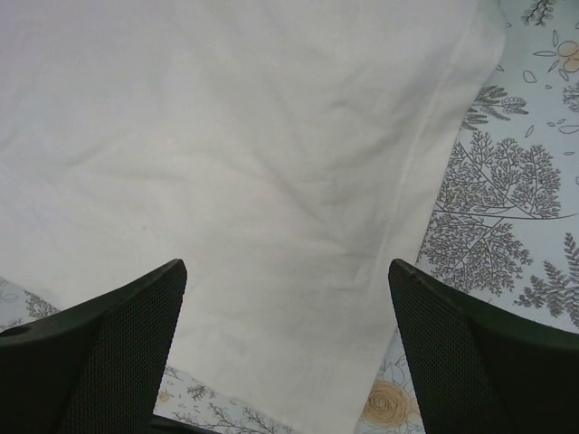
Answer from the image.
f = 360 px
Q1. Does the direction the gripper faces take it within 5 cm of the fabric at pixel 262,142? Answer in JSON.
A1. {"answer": true}

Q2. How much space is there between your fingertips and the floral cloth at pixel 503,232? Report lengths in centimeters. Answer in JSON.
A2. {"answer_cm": 15.8}

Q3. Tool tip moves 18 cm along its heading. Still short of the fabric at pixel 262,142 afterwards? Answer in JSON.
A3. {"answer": false}

